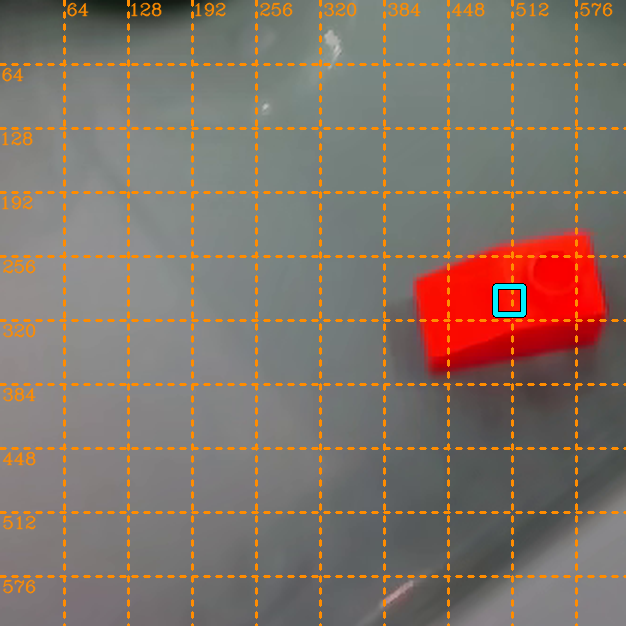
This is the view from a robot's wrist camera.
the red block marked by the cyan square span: 3.3 centimeters
